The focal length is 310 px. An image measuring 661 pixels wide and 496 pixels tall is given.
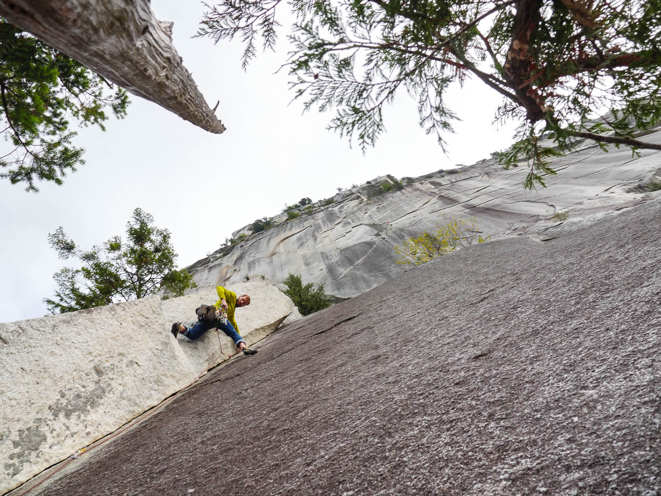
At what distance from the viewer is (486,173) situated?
1038 inches

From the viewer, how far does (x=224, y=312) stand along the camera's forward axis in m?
5.46

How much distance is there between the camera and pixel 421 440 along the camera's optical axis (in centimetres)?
121

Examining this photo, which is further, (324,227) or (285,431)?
(324,227)

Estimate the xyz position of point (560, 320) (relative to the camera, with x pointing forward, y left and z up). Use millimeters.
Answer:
(1795, -1328, -420)

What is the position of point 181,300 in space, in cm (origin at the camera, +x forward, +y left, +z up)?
(605, 290, -103)

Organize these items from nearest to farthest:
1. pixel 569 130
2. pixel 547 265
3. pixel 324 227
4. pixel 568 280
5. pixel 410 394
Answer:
pixel 410 394 < pixel 568 280 < pixel 547 265 < pixel 569 130 < pixel 324 227

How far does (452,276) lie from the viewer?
4121 millimetres

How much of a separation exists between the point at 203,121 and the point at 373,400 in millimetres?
2267

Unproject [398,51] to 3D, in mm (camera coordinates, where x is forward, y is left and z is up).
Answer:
(3969, -866, 2502)

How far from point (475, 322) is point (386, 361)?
2.38 ft

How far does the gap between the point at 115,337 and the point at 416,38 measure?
16.5 feet

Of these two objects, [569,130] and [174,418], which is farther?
[569,130]

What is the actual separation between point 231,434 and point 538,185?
961 inches

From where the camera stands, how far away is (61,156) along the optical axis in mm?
5598

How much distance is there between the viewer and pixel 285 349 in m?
3.98

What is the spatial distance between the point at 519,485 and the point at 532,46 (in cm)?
426

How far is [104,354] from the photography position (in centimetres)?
343

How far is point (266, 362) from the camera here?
3.61m

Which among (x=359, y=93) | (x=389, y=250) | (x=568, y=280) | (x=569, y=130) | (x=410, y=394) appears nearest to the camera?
(x=410, y=394)

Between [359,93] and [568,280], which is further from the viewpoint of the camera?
[359,93]

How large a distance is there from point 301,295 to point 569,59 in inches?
468

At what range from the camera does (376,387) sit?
71.7 inches
